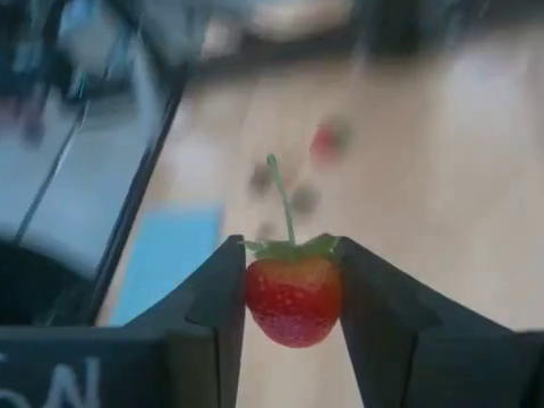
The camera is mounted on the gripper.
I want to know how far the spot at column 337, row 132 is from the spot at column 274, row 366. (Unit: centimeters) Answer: 27.2 centimeters or so.
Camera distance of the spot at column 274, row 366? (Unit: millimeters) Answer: I'd say 335 millimeters.
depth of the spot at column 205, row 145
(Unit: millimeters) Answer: Close to 522 millimeters.
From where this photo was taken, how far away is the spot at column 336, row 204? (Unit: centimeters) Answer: The spot at column 336, row 204 sits about 39.9 centimeters away.
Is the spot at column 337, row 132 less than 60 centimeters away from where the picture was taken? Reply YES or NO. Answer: YES.
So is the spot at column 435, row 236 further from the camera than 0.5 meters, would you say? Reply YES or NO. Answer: NO.
